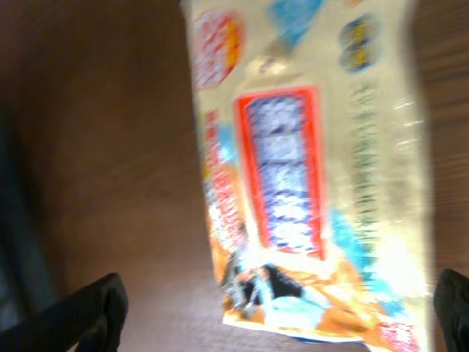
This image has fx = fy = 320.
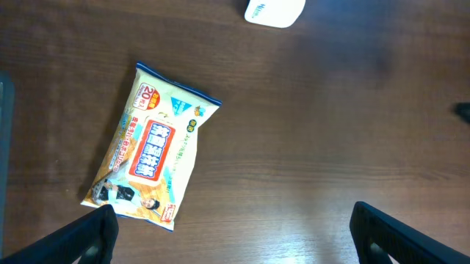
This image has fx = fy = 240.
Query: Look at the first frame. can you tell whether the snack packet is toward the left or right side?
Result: Right
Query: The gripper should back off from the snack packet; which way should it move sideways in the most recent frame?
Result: Right
